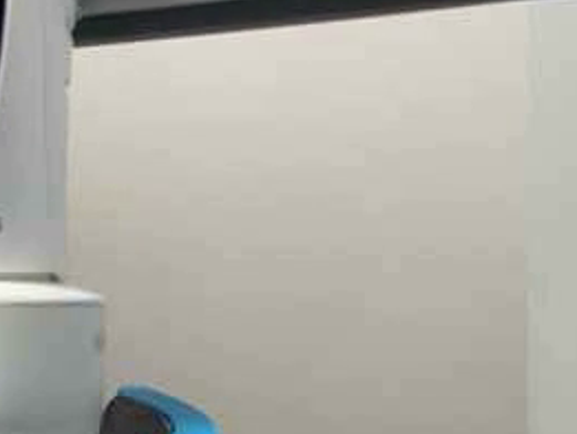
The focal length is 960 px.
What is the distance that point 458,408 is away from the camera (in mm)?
783

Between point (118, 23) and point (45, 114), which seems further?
point (118, 23)

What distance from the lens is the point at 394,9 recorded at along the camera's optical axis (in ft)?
0.570

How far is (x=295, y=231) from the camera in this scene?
80.7 cm

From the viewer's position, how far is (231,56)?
80.4 centimetres

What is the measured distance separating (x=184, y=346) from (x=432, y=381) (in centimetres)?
22.4

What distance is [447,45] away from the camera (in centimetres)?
75.4

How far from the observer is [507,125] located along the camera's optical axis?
74.5cm

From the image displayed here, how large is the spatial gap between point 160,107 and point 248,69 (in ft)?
0.275

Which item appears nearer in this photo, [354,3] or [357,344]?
[354,3]

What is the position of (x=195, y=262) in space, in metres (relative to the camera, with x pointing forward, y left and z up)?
(0.838, 0.081, -0.040)

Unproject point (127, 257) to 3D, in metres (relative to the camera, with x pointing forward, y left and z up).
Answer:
(0.857, 0.143, -0.037)

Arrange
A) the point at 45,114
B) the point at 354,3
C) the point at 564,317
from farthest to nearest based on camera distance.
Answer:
the point at 564,317 > the point at 354,3 > the point at 45,114

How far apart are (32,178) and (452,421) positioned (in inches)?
28.09

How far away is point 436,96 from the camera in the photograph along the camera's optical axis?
75.9cm

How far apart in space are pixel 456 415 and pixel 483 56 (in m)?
0.287

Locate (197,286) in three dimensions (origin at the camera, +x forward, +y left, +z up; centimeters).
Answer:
(84.1, 7.9, -6.1)

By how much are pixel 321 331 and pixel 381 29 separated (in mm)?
248

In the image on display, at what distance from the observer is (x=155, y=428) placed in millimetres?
119

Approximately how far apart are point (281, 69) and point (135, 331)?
0.268 metres

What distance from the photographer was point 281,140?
2.622ft

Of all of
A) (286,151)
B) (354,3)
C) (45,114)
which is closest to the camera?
(45,114)

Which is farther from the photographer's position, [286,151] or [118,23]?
[286,151]
